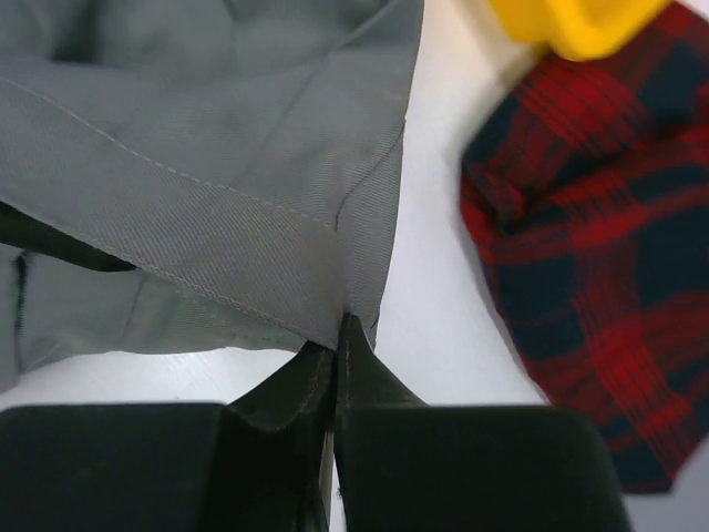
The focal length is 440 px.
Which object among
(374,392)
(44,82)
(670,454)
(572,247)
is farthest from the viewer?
(670,454)

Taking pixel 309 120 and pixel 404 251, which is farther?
pixel 404 251

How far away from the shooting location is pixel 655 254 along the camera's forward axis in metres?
0.25

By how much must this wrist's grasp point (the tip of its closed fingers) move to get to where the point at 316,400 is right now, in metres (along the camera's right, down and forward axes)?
(-0.002, 0.005, -0.070)

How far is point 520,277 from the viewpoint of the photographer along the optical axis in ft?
0.83

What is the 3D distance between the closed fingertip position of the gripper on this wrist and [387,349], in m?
0.14

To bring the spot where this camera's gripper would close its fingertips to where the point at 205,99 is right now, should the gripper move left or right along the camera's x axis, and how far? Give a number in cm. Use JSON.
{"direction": "left", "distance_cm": 6.7}

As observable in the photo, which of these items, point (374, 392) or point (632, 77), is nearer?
point (374, 392)

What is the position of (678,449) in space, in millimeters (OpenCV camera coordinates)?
(238, 133, 320)

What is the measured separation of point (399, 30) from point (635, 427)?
30.4 cm

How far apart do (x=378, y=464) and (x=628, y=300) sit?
0.29 metres

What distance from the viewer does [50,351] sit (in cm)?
22.7

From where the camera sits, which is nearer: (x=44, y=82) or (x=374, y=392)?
(x=374, y=392)

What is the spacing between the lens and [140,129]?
19.5 cm

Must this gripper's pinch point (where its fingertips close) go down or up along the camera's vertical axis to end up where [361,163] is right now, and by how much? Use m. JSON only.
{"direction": "up", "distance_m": 0.070}

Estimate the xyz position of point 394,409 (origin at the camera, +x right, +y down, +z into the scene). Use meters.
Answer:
(0.003, 0.011, 0.034)

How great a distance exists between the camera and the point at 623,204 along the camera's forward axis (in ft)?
0.78

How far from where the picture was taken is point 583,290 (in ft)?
0.83

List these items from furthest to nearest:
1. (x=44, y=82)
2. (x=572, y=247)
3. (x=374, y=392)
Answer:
(x=572, y=247)
(x=44, y=82)
(x=374, y=392)

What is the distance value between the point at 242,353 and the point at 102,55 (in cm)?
16.8

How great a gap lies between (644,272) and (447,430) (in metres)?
0.28

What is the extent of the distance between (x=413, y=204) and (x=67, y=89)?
7.17 inches

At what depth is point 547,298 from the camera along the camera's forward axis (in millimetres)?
256

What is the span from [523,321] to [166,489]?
268 millimetres

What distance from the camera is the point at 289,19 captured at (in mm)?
212

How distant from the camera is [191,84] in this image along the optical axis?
210mm

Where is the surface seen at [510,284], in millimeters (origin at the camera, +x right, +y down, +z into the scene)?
(90, 9, 257)
